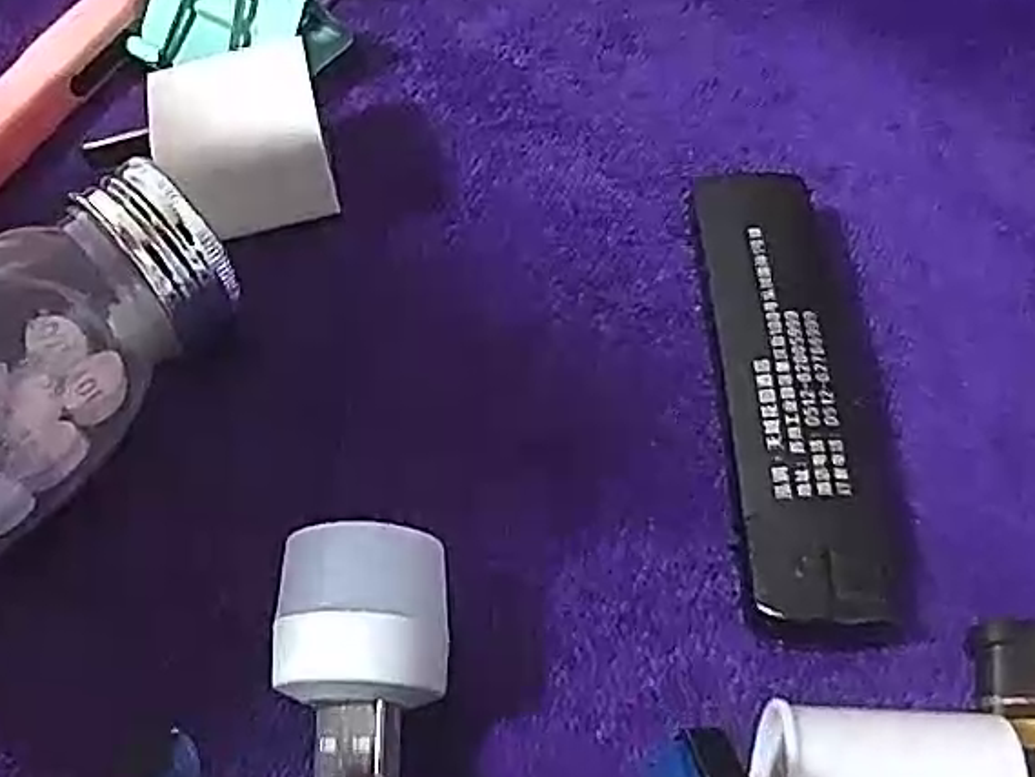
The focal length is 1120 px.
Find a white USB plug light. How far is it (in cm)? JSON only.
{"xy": [359, 623], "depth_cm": 14.0}
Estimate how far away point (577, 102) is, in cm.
20.3
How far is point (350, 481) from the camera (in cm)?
17.4
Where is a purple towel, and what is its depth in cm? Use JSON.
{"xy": [621, 6], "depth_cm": 21.2}
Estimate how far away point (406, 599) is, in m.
0.142
